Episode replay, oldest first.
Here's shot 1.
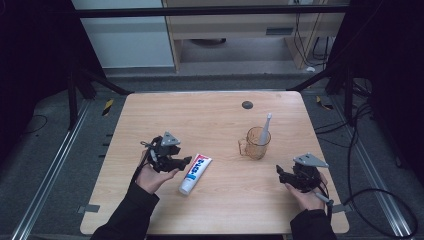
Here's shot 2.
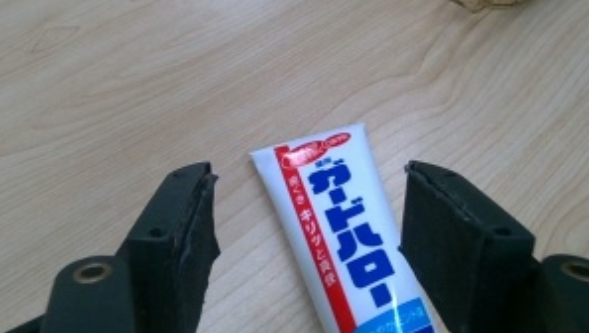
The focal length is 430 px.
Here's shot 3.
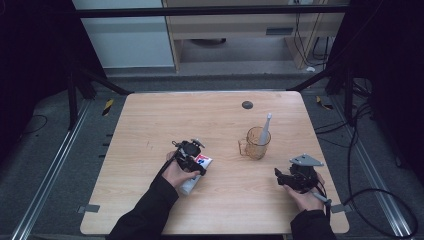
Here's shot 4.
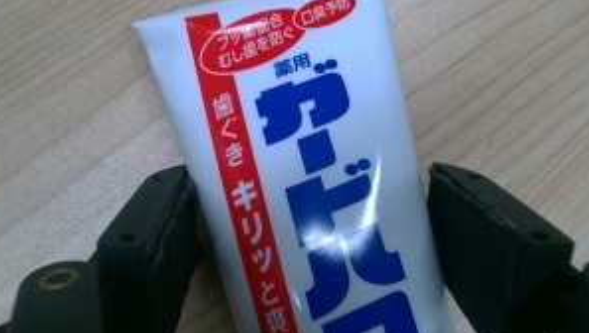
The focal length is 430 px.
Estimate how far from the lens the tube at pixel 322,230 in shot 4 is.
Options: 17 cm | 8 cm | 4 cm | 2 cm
8 cm
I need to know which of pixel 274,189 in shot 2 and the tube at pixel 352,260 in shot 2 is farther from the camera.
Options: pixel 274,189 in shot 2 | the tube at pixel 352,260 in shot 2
pixel 274,189 in shot 2
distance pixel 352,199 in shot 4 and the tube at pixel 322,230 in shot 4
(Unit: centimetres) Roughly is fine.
1 cm
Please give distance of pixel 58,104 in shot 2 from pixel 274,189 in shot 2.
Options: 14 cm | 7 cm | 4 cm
14 cm
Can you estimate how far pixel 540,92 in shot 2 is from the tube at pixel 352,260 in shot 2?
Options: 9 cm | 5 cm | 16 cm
16 cm
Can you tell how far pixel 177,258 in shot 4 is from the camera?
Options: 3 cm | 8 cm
8 cm
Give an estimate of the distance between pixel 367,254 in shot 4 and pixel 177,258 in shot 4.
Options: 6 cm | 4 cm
4 cm
